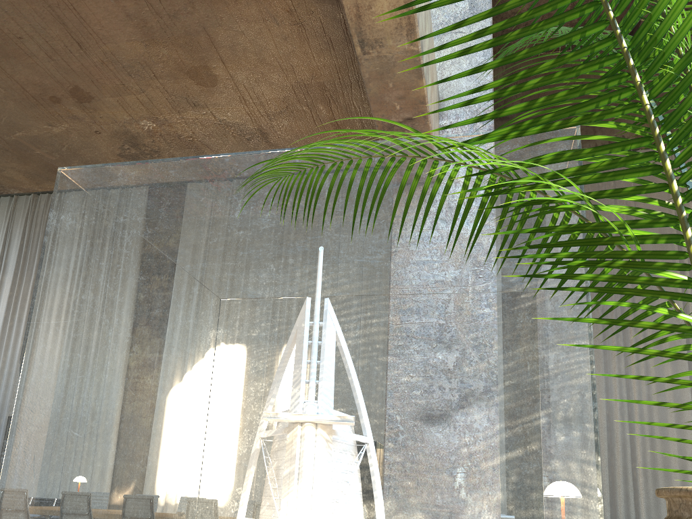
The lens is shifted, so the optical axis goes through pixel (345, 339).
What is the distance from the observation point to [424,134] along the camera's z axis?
16.1 inches

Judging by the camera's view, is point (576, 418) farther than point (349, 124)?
Yes

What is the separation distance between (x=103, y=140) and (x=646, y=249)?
10926 millimetres

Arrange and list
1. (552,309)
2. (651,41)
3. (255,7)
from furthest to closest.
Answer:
(552,309), (255,7), (651,41)

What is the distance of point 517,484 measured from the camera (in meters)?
58.4

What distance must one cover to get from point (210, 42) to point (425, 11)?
54.8 inches

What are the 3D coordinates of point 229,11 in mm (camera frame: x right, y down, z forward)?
(-693, -1951, 3532)

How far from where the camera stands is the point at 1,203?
641 inches

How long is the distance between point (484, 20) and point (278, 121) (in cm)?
176

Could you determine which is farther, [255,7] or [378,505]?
[378,505]

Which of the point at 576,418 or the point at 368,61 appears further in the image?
the point at 576,418

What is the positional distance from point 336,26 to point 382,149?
3563 mm

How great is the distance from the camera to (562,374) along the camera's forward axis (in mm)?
49453

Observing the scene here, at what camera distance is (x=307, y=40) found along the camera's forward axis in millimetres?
3724

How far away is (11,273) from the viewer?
51.0ft

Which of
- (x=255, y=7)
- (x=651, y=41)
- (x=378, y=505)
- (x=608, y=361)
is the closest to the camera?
(x=651, y=41)

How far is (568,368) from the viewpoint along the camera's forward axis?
49.7 meters

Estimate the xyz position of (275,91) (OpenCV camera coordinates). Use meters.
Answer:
(-0.50, -1.76, 4.20)

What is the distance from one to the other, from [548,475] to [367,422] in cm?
1791

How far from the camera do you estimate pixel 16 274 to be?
15572mm

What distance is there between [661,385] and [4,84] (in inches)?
450

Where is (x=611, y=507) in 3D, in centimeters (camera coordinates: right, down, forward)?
(495, 313, 1106)

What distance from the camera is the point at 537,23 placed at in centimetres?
38
